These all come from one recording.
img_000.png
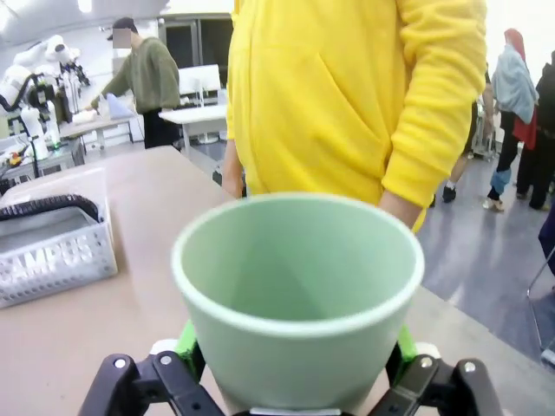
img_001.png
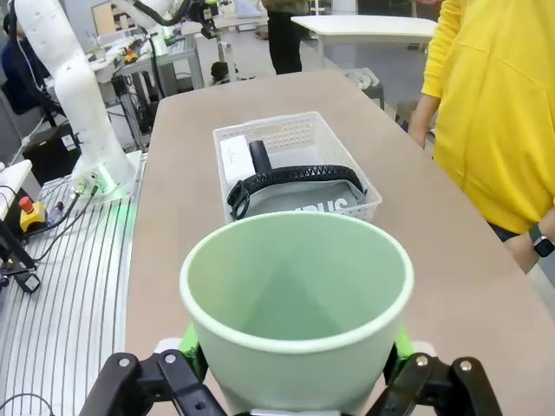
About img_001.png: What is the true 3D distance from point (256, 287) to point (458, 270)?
Best guess: 338 millimetres.
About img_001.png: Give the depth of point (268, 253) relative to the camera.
125 millimetres, roughly.
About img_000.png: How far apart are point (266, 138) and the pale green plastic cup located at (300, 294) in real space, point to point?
About 379 millimetres.
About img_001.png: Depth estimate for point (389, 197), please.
Approximately 479 millimetres.
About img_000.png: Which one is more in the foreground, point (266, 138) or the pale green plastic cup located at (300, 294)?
The pale green plastic cup located at (300, 294) is nearer the lens.
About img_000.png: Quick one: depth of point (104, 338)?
Point (104, 338) sits about 284 millimetres away.
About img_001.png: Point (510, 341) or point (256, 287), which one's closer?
That would be point (256, 287).
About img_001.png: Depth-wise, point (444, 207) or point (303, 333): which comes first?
Point (303, 333), I think.
